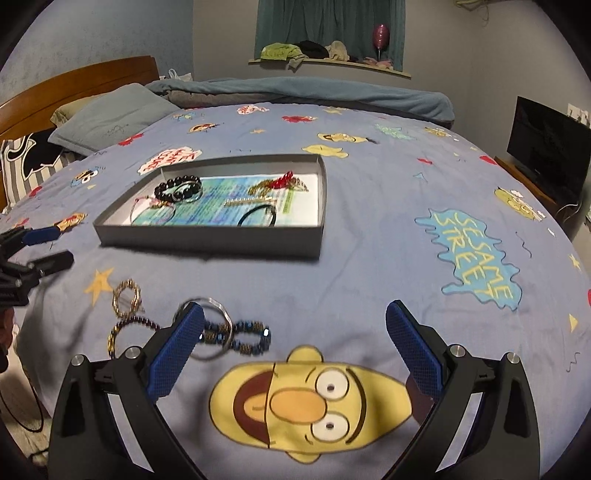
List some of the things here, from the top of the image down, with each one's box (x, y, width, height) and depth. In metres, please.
blue blanket: [146, 76, 308, 46], 0.853 m
gray shallow box: [93, 154, 234, 104], 0.195 m
black beaded bracelet: [154, 175, 48, 28], 0.320 m
gold bracelet: [223, 195, 54, 12], 0.296 m
gold bracelet: [112, 279, 29, 40], 0.172 m
silver bangle bracelet: [173, 297, 61, 64], 0.174 m
dark blue beaded bracelet: [198, 320, 73, 36], 0.153 m

